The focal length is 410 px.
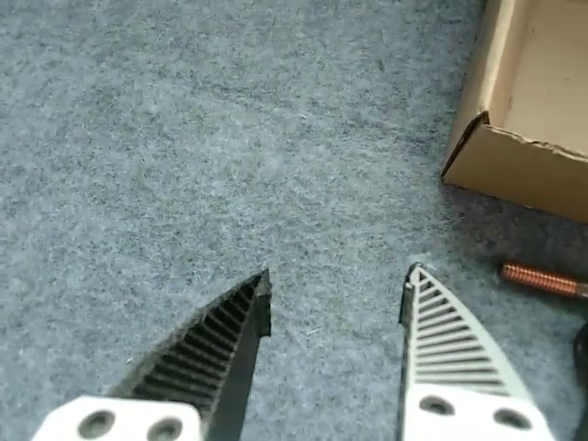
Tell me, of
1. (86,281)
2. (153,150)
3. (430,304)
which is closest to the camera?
(430,304)

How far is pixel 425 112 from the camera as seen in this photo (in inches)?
8.04

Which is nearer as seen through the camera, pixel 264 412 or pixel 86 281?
pixel 264 412

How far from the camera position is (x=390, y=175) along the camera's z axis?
0.19 metres

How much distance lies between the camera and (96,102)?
0.715ft

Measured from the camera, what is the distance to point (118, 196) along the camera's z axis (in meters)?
0.20

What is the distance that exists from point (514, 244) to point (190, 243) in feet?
0.46

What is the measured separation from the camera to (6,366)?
0.17 metres

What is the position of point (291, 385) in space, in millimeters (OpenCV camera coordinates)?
(-1, 65, 164)

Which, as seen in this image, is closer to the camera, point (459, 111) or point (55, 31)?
point (459, 111)

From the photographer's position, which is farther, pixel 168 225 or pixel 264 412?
pixel 168 225

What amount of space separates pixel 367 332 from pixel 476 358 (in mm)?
82

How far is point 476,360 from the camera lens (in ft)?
0.29

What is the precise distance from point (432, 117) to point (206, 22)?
0.441ft

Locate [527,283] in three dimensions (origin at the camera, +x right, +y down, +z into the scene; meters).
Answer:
(0.094, 0.025, 0.168)

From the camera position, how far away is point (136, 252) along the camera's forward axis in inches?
7.37

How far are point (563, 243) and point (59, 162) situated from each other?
0.775ft

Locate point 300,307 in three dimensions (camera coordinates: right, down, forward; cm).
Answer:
(0.3, 3.7, 17.4)

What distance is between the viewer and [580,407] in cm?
15.5

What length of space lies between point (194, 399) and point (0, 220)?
170mm

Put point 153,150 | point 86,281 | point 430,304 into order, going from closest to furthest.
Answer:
point 430,304 → point 86,281 → point 153,150

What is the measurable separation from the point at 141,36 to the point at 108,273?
13.5 cm

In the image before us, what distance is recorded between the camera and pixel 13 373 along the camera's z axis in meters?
0.17
